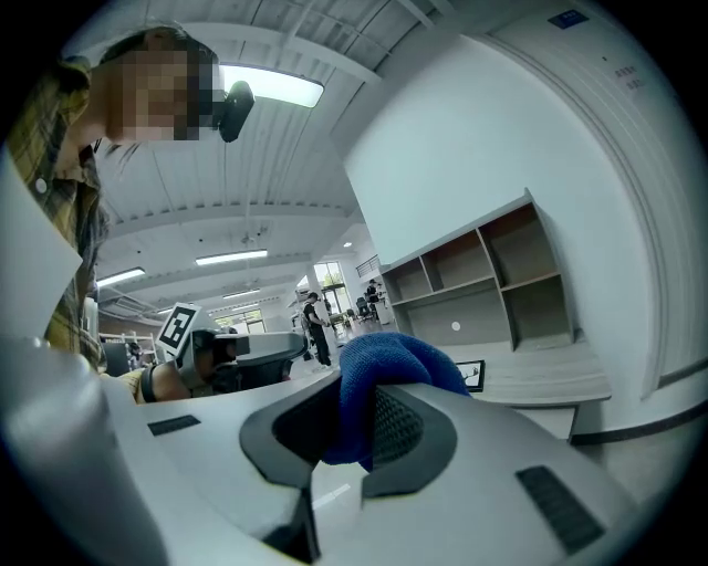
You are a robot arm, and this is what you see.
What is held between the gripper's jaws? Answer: A dark blue piece of fabric
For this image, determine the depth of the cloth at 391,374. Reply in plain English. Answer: The camera's distance to the cloth at 391,374 comes out to 8.5 centimetres.
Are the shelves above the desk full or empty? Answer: The shelves look empty.
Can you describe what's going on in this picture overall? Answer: A fisheye view from a gripper shows a large, bright indoor space with a white ceiling and strip lights. A person in a plaid shirt, with their face blurred out, leans in on the left, while a wooden desk with shelves stands against a white wall on the right. Other people can be seen farther back in the room.
